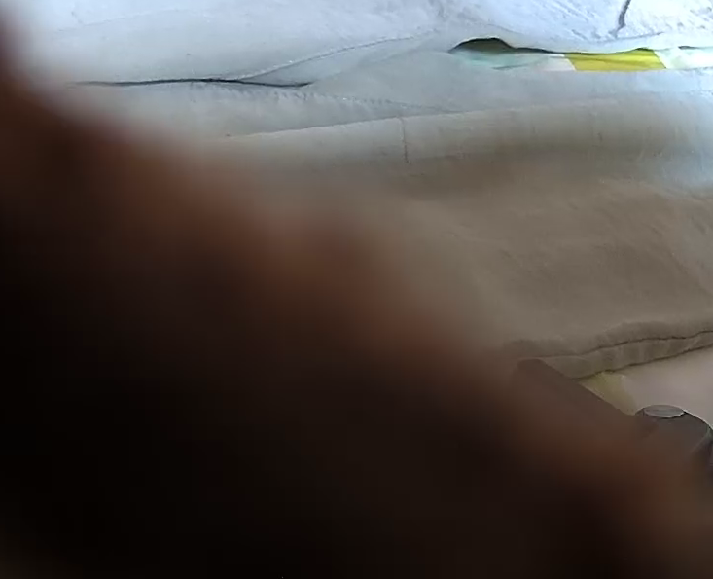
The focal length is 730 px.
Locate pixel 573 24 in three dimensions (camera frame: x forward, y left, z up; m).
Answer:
(0.322, -0.107, 0.123)

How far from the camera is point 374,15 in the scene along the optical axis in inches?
12.33

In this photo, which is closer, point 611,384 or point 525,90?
point 611,384

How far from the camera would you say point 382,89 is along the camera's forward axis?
25.6cm

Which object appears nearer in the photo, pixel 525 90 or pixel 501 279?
pixel 501 279

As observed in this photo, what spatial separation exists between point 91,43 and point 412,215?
0.580 feet

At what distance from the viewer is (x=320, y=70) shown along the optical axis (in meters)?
0.270

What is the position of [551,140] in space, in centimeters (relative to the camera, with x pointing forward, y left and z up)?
(23.5, -6.6, 4.8)

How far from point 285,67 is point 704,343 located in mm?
181

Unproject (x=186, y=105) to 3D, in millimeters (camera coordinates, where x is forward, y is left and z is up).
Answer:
(256, 62, 67)

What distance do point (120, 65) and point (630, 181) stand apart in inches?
8.01

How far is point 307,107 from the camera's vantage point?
0.254 meters

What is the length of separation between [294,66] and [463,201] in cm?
9.3

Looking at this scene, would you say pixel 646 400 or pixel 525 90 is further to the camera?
pixel 525 90

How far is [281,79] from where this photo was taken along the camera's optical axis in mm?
272

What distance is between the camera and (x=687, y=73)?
28.5cm

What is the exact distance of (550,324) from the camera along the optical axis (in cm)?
18.7

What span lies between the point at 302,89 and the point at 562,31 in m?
0.137

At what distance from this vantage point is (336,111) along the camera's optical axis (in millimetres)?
251

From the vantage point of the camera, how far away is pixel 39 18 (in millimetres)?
319

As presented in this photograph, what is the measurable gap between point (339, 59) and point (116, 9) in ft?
0.440
